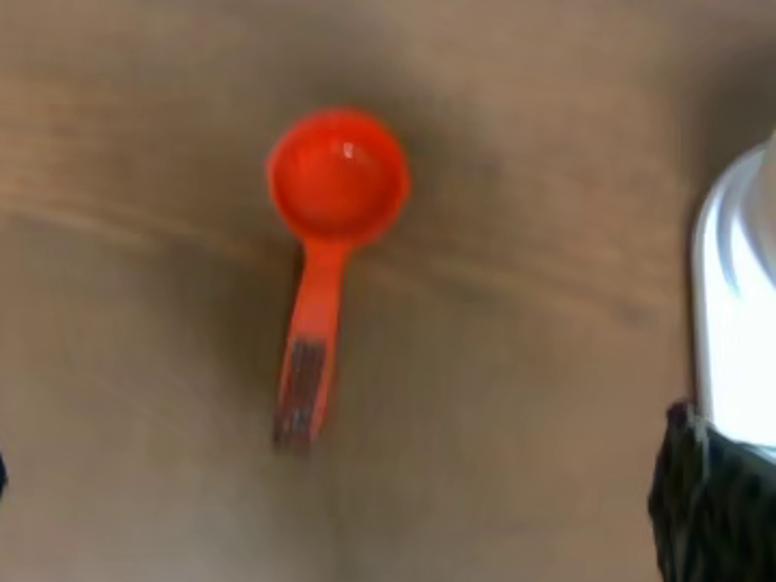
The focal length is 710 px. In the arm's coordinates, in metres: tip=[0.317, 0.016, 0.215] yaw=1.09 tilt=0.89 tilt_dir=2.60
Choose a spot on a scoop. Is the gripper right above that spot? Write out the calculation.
Scoop: at (338, 165)
Spot straight below the gripper: (288, 507)
Offset right in the picture ≈ 0.019 m
Offset up in the picture ≈ 0.153 m
Picture right, in the arm's axes = (cos(yaw), sin(yaw)) = (cos(1.09), sin(1.09)) = (0.462, 0.887)
Picture up, in the arm's axes = (-sin(yaw), cos(yaw)) = (-0.887, 0.462)
Move = offset right × picture right + offset up × picture up = 0.019 × (0.462, 0.887) + 0.153 × (-0.887, 0.462) = (-0.127, 0.088) m
New position = tip + move = (0.317, 0.016) + (-0.127, 0.088) = (0.190, 0.104) m
Length of the move = √((-0.127)² + 0.088²) = 0.155 m
Lined up (within 0.02 m)? 0.155 ≥ 0.02, so no
